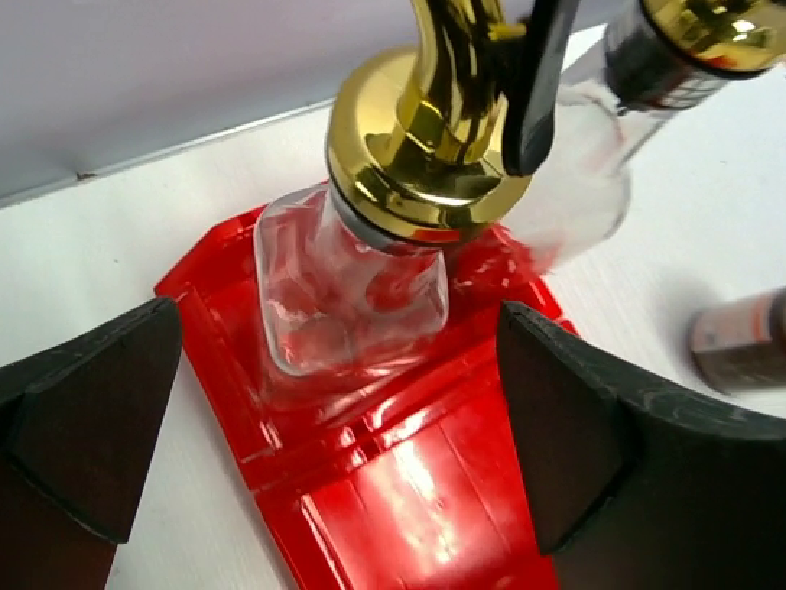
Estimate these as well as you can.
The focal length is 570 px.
What's the distance between the gripper's fingertips and the red tray near (411, 476), in cm? Answer in JSON.
Answer:
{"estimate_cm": 21.1}
